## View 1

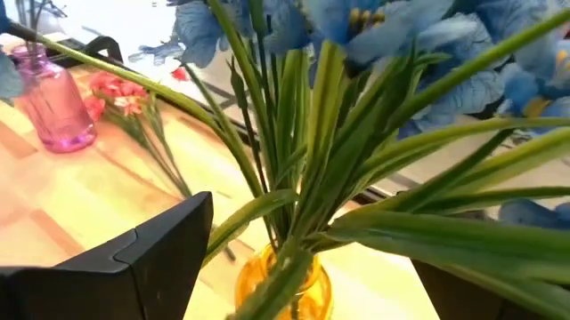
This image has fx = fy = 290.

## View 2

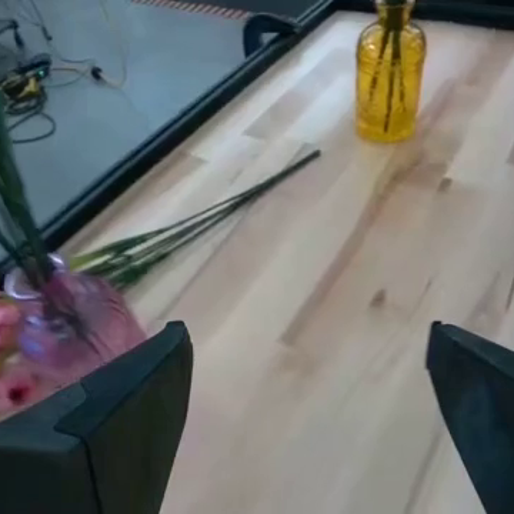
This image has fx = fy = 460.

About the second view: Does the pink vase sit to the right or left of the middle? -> Left.
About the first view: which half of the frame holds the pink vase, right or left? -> Left.
